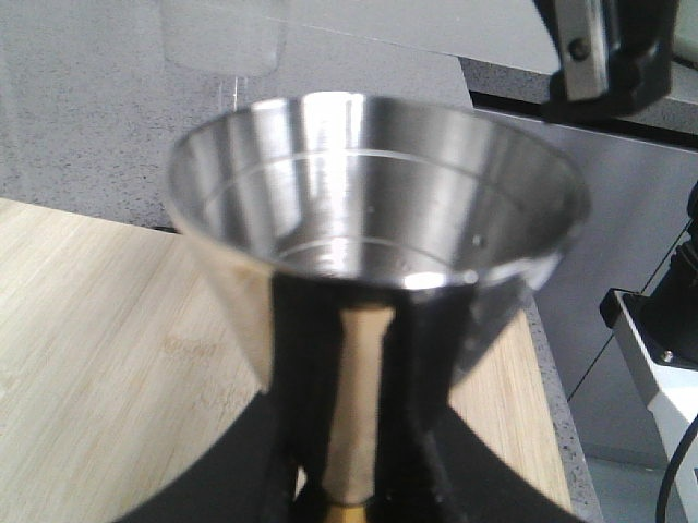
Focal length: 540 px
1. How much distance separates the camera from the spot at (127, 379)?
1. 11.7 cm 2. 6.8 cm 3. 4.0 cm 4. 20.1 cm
4. 20.1 cm
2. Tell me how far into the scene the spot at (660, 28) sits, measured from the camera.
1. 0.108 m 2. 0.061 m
1. 0.108 m
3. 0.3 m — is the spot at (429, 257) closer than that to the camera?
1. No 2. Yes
2. Yes
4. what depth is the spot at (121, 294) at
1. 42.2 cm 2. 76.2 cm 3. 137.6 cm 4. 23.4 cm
4. 23.4 cm
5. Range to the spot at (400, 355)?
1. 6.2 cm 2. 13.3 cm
1. 6.2 cm
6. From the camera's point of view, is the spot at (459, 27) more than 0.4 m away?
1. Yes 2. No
1. Yes
